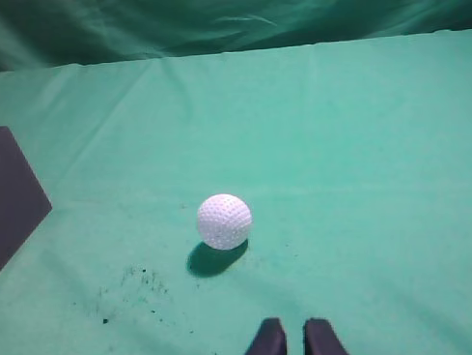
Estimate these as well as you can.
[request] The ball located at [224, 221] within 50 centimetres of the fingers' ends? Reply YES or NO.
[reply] YES
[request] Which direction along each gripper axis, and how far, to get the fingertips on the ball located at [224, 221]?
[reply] left: 4.2 centimetres, down: 6.7 centimetres, forward: 20.0 centimetres
